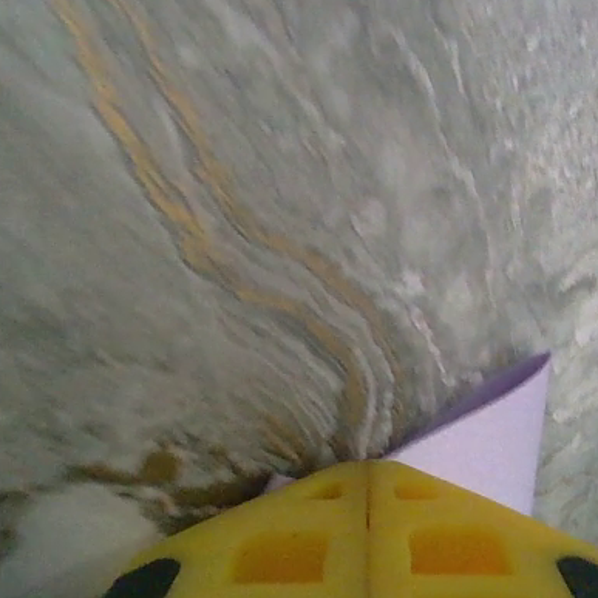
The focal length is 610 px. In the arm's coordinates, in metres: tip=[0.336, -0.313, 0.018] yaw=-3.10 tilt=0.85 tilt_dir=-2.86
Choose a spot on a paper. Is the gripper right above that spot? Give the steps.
Paper: pixel (487, 438)
Where the gripper would land: (349, 488)
Offset right in the image ~ 0.029 m
Offset up in the image ~ 0.000 m
Image right, in the arm's axes = (cos(yaw), sin(yaw)) = (cos(-3.10), sin(-3.10)) = (-0.999, -0.042)
Image up, in the arm's axes = (-sin(yaw), cos(yaw)) = (0.042, -0.999)
Move = offset right * image right + offset up * image up = 0.029 * (-0.999, -0.042) + 0.000 * (0.042, -0.999) = (-0.029, -0.001) m
Target = tip + move = (0.336, -0.313) + (-0.029, -0.001) = (0.307, -0.314) m
Length of the move = sqrt((-0.029)**2 + (-0.001)**2) = 0.029 m
Lined up (within 0.02 m)? 0.029 >= 0.02, so no
